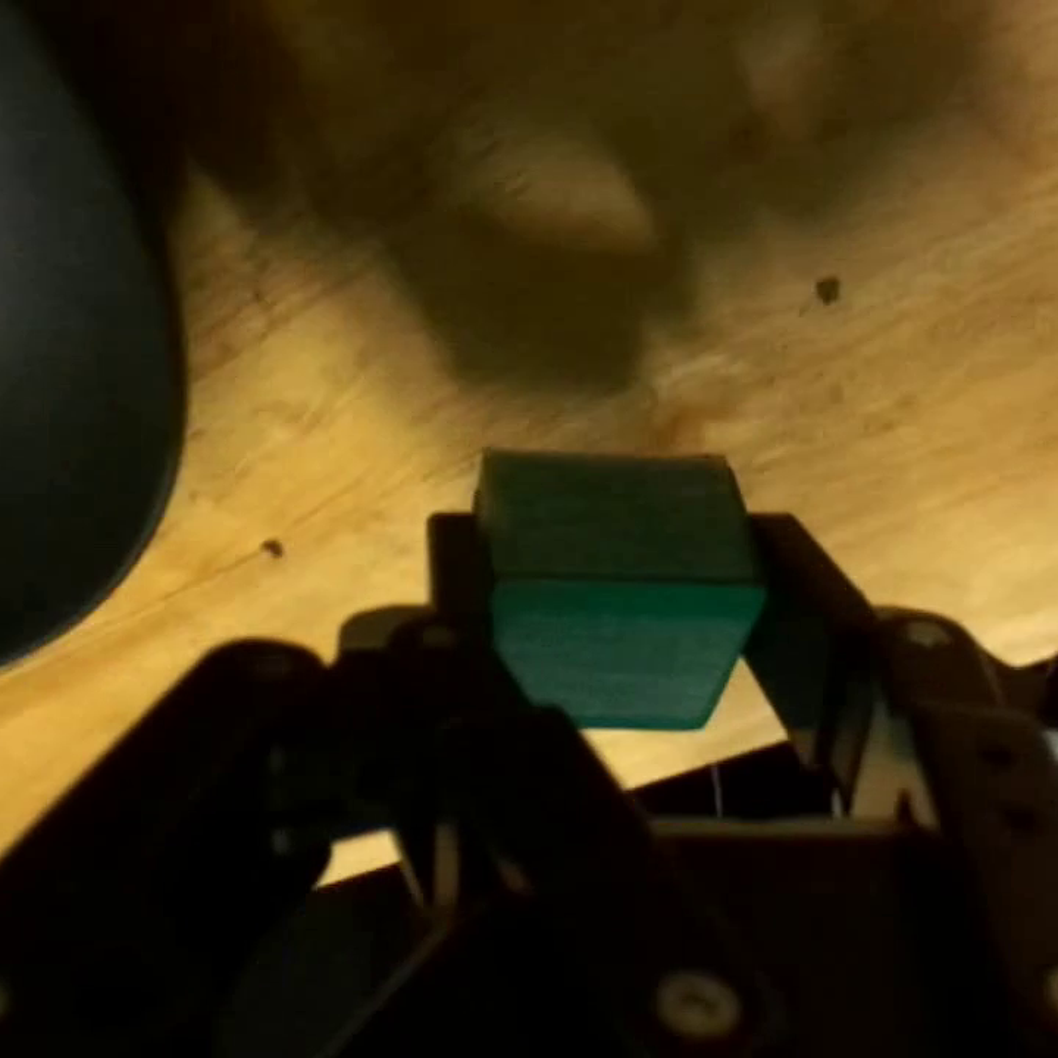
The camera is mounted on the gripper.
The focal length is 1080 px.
- Find the true width of the green block. (Unit: mm)
= 39
